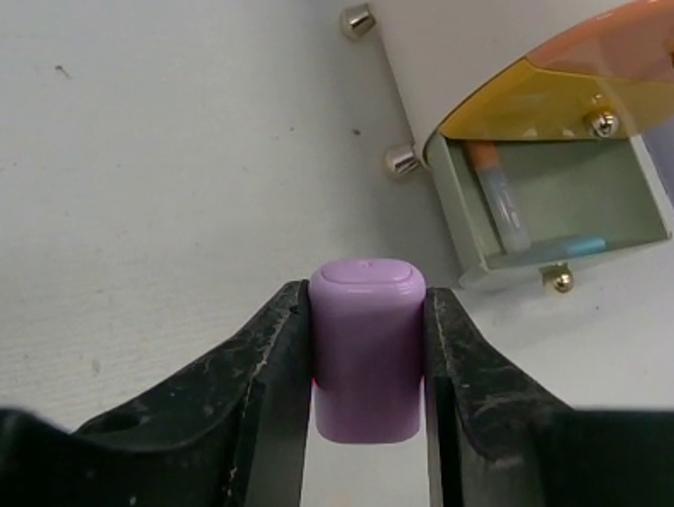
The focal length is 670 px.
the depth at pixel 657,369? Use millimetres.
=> 594 mm
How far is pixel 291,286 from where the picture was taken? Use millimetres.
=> 142 mm
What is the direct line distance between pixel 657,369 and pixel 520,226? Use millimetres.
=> 214 mm
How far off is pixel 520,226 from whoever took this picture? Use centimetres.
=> 51.0 cm
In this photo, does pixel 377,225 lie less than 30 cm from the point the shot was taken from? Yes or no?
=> No
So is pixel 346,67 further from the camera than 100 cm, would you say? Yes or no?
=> No
